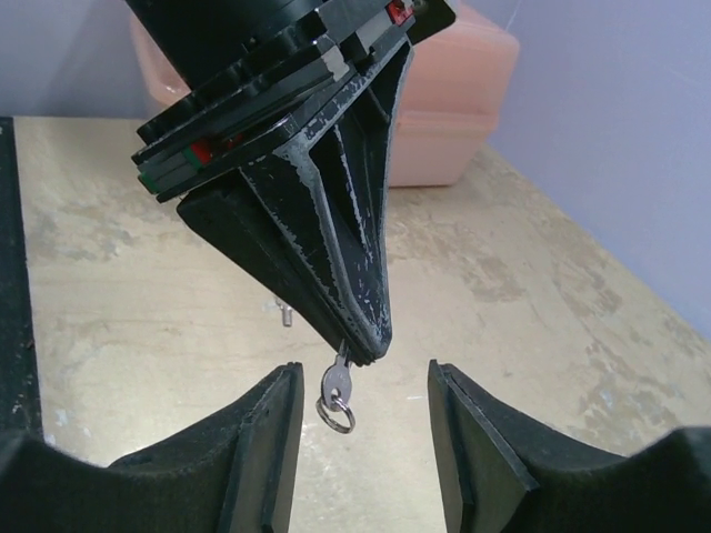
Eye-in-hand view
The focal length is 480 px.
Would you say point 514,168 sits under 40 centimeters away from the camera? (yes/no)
no
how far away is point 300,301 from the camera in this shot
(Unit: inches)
~6 inches
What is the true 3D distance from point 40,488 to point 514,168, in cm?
~86 centimeters
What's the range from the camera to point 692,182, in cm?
~59 centimeters
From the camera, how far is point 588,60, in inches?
~27 inches
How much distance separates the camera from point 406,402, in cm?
~40 centimeters
